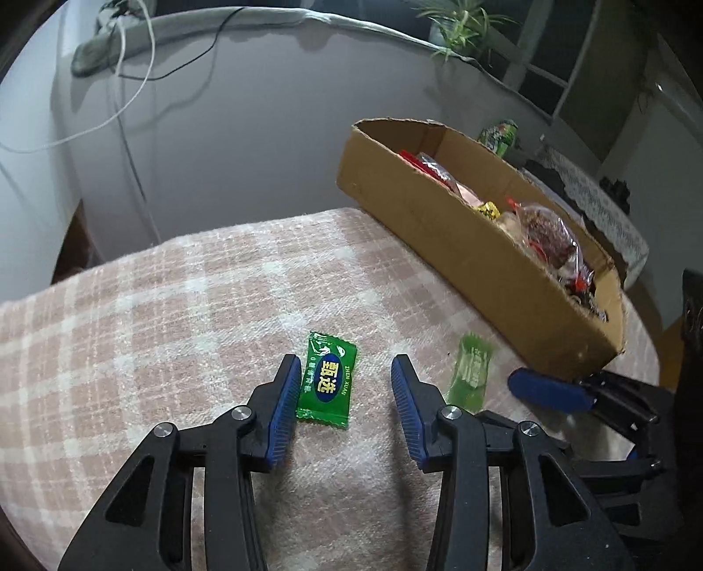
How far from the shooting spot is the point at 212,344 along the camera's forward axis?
0.120 m

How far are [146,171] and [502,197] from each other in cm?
59.7

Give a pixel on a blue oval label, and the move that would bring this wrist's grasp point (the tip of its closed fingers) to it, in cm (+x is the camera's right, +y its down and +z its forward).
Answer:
(327,382), offset (-0.8, 0.6, -1.3)

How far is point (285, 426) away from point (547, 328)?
0.152 meters

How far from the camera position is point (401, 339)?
14.7cm

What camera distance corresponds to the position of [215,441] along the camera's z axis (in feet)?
0.204

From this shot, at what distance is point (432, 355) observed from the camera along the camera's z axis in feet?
0.477

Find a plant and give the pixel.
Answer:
(460, 25)

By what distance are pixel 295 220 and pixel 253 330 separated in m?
0.094

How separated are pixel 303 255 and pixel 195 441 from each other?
12.6 centimetres

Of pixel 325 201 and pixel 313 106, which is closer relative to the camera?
pixel 313 106

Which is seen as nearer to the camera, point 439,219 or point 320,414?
point 320,414

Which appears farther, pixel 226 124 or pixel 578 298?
pixel 226 124

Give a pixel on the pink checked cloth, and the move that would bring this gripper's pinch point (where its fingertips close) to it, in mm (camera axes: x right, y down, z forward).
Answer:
(176, 307), offset (-91, -27, -6)

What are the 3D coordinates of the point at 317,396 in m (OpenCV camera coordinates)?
(-0.013, 0.046, 0.113)

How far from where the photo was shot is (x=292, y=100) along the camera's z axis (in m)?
0.425

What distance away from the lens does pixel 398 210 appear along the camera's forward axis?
179 millimetres

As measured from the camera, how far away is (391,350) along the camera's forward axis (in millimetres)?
142

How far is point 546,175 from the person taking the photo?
825 millimetres

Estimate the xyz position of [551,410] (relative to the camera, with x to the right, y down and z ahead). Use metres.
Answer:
(0.144, 0.083, 0.136)
